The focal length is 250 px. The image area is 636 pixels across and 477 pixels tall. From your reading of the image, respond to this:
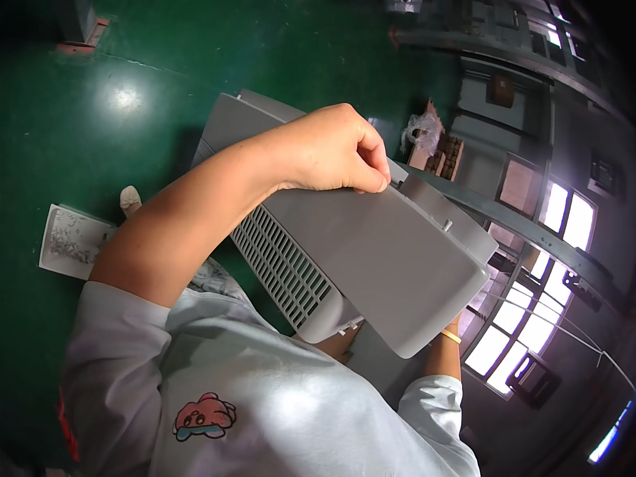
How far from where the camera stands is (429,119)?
214.2 cm

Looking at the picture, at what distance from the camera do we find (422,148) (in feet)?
7.924

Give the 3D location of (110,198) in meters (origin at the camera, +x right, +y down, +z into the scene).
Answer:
(-0.839, -0.177, 0.722)

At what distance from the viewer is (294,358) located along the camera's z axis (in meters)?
0.256

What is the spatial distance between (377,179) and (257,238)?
0.206m

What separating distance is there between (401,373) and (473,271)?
238.3 centimetres

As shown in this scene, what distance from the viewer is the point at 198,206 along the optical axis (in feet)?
0.474

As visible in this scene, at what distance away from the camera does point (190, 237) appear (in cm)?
15.1

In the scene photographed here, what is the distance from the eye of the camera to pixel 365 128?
188mm

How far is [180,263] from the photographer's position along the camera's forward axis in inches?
6.18

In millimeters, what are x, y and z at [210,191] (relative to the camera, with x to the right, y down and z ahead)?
(-69, -32, 146)

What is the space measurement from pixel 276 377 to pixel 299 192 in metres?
0.207

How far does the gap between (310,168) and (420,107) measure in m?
2.901

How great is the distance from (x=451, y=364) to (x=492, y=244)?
308 mm

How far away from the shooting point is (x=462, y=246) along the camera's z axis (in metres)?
0.199

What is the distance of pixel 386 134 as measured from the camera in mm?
2267

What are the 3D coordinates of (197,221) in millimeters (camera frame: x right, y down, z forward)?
(-79, -12, 148)

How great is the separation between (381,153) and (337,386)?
235mm
